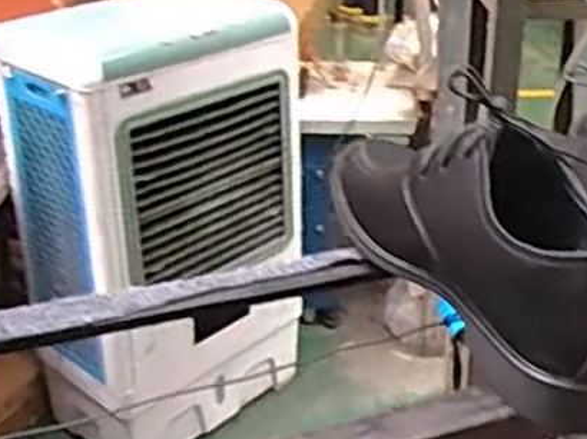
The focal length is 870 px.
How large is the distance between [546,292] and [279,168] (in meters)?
1.87

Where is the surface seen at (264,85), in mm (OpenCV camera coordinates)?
(-72, -331, 2131)

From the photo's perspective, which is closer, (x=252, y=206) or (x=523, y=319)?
(x=523, y=319)

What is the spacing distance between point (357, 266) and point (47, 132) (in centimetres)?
160.9

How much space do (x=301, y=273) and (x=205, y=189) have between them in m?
1.61

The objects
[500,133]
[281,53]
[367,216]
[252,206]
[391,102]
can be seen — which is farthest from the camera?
[391,102]

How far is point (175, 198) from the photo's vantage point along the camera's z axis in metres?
2.10

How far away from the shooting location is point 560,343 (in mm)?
432

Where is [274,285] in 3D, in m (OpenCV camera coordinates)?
(-0.012, 0.043, 0.584)

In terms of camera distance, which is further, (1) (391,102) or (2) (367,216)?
(1) (391,102)

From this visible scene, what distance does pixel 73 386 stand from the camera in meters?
2.12

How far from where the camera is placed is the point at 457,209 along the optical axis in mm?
494

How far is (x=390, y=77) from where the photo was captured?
2.64 meters

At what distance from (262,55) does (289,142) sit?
293 mm

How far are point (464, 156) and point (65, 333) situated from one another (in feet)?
0.88

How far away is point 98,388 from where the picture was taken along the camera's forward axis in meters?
2.12

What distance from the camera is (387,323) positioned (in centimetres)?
292.4

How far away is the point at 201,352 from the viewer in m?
2.29

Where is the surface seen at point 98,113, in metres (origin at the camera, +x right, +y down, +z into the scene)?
(-0.389, -0.213, 1.757)

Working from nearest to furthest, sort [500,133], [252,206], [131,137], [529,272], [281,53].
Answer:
[529,272]
[500,133]
[131,137]
[281,53]
[252,206]

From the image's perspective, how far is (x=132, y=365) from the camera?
6.962ft

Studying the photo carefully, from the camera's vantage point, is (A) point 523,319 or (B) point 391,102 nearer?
(A) point 523,319

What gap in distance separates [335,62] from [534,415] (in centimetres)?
253.7
